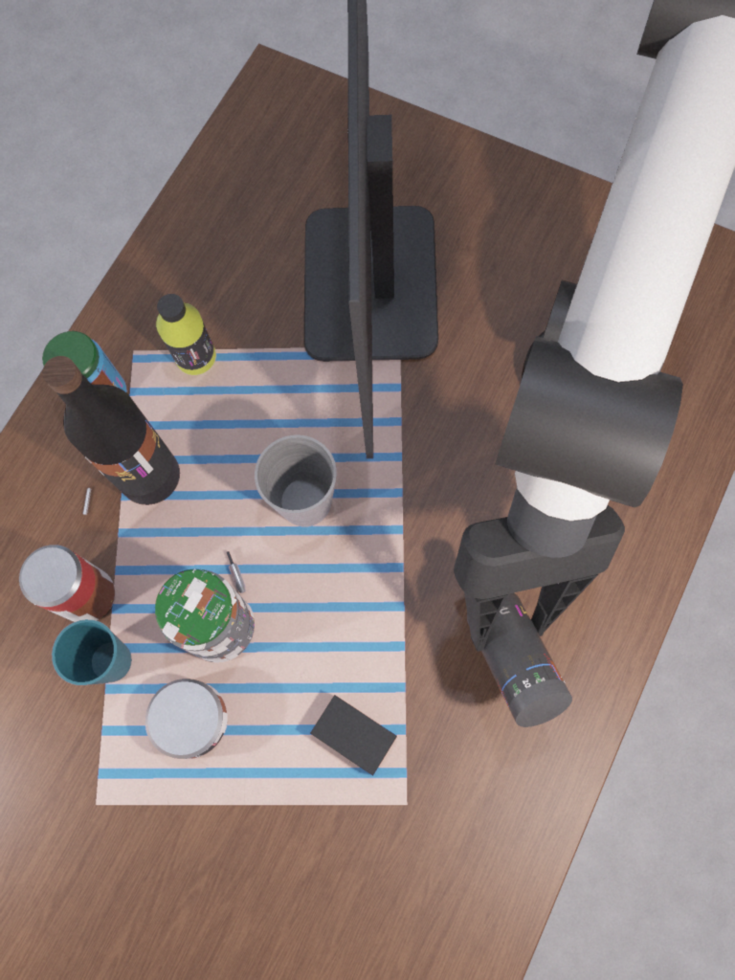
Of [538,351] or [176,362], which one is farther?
[176,362]

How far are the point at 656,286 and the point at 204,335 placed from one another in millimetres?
585

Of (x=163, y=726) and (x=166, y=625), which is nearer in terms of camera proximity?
(x=166, y=625)

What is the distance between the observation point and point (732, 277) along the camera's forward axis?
114.0 cm

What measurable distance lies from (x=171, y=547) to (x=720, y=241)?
0.799 meters

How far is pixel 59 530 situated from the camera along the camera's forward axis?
42.19 inches

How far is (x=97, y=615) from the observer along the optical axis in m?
1.017

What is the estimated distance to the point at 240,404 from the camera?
1110 mm

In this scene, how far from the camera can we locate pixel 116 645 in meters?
0.936

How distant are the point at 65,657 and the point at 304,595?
10.62 inches

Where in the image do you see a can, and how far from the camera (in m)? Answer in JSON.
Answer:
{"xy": [186, 719], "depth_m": 0.965}

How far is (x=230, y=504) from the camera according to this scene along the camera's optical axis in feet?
3.515

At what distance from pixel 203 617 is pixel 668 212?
0.560 metres

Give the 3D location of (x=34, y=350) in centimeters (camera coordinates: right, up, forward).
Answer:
(-68.8, 28.8, 184.1)

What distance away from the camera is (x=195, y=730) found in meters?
0.961

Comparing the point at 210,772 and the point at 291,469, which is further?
the point at 291,469

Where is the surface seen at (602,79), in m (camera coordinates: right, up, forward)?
(0.525, 0.917, 1.990)

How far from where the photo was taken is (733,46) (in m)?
0.623
